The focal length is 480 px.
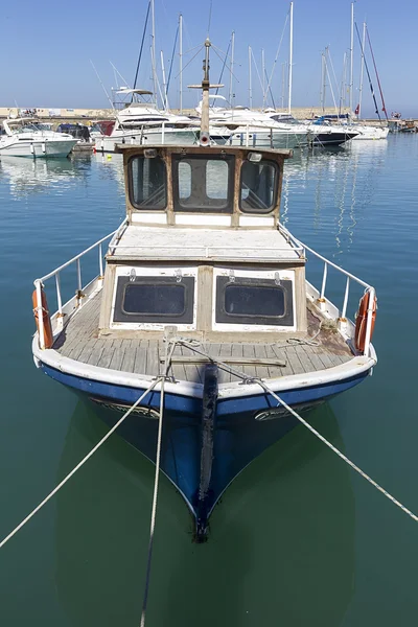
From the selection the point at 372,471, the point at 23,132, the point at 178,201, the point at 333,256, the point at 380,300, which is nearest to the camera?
the point at 372,471

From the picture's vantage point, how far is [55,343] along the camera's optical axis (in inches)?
278

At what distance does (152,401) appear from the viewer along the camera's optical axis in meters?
5.66

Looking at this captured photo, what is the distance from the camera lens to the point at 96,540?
6.14m

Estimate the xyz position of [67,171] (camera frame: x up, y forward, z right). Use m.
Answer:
(12.56, 42.59, -12.56)

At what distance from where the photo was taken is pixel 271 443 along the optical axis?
6750 mm

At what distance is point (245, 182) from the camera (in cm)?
878

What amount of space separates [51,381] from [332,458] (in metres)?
5.41

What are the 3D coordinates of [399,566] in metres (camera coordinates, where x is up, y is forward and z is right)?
(-3.08, 5.83, 2.32)

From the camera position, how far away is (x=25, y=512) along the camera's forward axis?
6.47 m

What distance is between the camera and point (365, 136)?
7506 centimetres

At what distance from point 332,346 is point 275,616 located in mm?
3545

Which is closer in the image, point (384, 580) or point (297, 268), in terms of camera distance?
point (384, 580)

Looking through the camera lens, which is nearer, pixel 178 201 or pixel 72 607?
pixel 72 607

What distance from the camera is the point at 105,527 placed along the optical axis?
632 centimetres

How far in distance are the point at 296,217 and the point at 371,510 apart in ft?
62.8

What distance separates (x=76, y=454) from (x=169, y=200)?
4.68m

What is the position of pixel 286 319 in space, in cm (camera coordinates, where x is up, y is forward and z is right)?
(-8, 707, 115)

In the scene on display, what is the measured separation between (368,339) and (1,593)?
217 inches

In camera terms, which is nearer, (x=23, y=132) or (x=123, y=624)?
(x=123, y=624)

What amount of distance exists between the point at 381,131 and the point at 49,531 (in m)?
81.5

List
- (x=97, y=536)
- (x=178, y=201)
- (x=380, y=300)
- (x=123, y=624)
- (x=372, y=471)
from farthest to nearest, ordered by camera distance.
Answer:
(x=380, y=300) → (x=178, y=201) → (x=372, y=471) → (x=97, y=536) → (x=123, y=624)

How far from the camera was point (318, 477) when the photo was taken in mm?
7133
